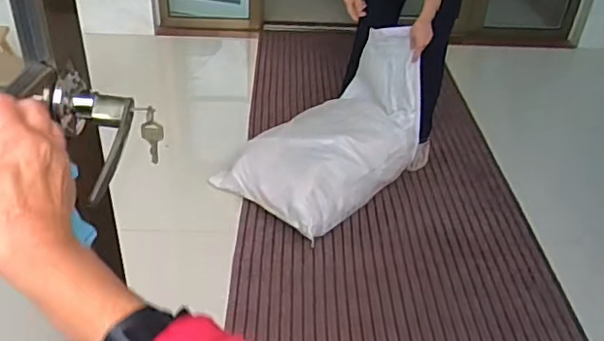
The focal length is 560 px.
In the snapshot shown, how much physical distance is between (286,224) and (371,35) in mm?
753

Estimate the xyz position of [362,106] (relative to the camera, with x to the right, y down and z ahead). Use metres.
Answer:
(0.206, -0.218, 1.932)

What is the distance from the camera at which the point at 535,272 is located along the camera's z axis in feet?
5.953

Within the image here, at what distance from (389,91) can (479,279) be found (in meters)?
0.715

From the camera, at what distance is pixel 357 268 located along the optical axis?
179.1cm

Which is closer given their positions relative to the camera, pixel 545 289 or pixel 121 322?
pixel 121 322

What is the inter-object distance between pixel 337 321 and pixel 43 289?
4.506 feet

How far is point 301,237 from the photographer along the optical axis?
183.6cm

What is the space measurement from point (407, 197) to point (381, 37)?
585 millimetres

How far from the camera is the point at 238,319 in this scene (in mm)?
1611

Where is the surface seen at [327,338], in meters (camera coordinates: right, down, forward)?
(0.072, 0.469, 1.568)

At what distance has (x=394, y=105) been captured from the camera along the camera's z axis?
2.045 meters

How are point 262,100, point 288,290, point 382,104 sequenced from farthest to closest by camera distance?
1. point 262,100
2. point 382,104
3. point 288,290

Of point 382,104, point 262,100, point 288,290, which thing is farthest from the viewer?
point 262,100

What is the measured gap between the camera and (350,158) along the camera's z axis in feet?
6.122

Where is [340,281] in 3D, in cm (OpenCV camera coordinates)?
(11.8, 34.3, 174.4)

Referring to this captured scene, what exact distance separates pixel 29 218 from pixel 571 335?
163.7 centimetres

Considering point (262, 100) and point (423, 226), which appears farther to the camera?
point (262, 100)

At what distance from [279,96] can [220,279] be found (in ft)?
3.841

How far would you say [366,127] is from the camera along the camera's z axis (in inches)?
75.36

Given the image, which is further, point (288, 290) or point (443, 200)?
point (443, 200)

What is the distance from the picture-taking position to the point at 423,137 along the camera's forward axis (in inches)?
87.87

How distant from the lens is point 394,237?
1917mm
